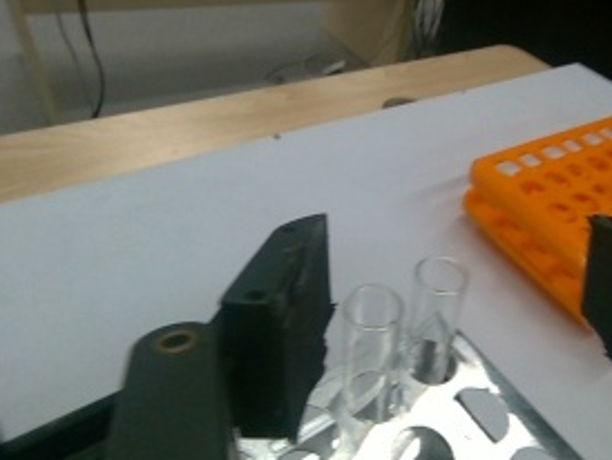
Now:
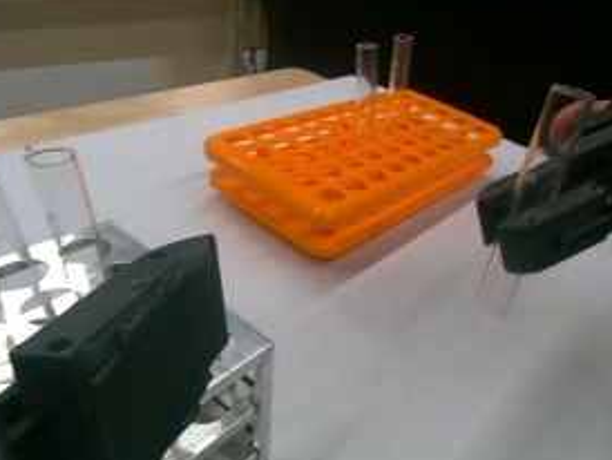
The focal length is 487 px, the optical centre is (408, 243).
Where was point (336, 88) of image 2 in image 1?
[563, 82]
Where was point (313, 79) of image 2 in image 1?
[534, 64]
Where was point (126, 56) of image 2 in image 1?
out of view
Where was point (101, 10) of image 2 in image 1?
out of view
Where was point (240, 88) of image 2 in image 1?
[456, 68]
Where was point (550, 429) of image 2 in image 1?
out of view
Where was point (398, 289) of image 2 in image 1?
out of view
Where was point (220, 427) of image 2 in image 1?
out of view
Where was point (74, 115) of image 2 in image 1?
[304, 91]
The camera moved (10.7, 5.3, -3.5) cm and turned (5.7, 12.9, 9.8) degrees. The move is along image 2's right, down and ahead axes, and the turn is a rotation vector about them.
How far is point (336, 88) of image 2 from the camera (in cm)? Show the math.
In image 1: (563, 82)
Lens distortion: small
With the camera's turn undone = (563, 82) rotated by (-5.7, -12.9, -9.8) degrees = (423, 126)
Shift in x = 423 - 336 = 87 px
Pixels from centre = 423 - 408 = 15 px
Depth = (focal length · move right - pixels from centre · move ahead) / shift = (487 · 10.7 - 15 · (-3.5)) / 87 = (5210.9 - (-52.5)) / 87 = 5263.4 / 87 = 60.5 cm
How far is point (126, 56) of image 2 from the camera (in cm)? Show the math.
In image 1: out of view, so can't triangulate
Depth by eye ≈ 152.4 cm
